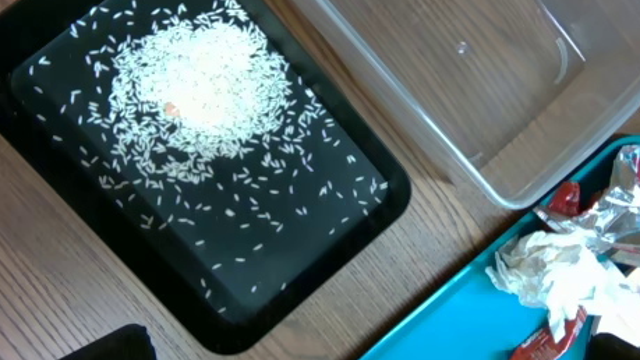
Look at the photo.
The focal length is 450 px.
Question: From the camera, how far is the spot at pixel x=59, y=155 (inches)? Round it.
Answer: about 14 in

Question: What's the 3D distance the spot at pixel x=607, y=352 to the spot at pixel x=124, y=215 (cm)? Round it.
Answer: about 34 cm

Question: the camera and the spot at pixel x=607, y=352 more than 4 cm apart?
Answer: yes

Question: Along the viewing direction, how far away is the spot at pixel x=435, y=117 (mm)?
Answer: about 365 mm

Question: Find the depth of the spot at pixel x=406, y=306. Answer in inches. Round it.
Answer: about 14 in

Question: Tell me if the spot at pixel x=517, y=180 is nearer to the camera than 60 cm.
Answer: yes

